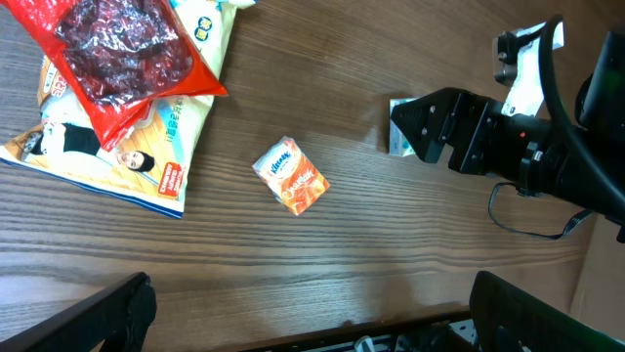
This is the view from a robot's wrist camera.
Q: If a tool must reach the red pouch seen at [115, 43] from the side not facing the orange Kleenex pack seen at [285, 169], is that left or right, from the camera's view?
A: Left.
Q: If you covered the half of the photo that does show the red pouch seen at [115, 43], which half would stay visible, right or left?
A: Right.
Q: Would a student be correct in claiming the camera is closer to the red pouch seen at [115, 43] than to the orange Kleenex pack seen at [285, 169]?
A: Yes.
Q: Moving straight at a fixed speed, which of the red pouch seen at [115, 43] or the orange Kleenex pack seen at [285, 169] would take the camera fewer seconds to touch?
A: The red pouch.
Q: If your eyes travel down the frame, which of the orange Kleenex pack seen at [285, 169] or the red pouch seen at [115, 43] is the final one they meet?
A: The orange Kleenex pack.
